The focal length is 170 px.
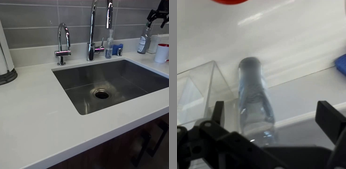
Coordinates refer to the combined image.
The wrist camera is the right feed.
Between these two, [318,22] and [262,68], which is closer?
[318,22]

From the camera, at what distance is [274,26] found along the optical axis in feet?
1.03

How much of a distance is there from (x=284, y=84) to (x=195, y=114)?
0.716ft

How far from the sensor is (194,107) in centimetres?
25.0

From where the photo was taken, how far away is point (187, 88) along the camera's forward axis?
0.31 m

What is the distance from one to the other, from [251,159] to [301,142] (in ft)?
0.79

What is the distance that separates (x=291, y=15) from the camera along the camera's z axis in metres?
0.31

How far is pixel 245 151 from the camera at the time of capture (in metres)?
0.08

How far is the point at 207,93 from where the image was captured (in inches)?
10.30

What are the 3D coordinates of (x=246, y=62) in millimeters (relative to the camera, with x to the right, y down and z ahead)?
(-31, -44, 344)

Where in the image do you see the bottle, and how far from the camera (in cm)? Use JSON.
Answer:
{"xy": [250, 74], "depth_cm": 31.8}

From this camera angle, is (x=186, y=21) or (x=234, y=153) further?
(x=186, y=21)

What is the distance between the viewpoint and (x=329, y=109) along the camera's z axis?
0.474 ft

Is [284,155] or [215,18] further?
[215,18]

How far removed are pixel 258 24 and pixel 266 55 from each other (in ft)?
0.21

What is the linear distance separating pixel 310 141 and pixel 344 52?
7.67 inches

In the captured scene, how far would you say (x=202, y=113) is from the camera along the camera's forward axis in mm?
230

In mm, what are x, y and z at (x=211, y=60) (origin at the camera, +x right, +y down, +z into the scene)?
(-101, -48, 339)
